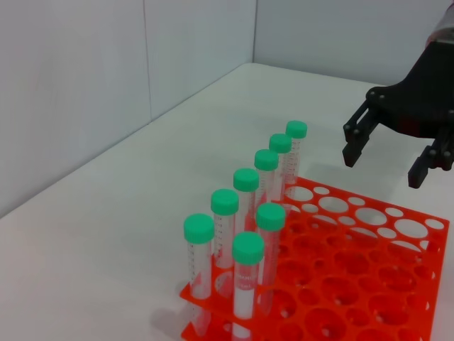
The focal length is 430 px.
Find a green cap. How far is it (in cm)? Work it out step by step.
Position in the image: (248, 243)
Edges: (248, 231), (248, 264)
Apparent size = 264 − 231 = 33 px
Actual size ≈ 2.0 cm
Depth = focal length × actual size / apparent size = 430 × 2.0 / 33 = 26.1 cm
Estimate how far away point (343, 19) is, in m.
0.832
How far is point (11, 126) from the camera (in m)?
0.449
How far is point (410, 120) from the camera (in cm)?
37.0
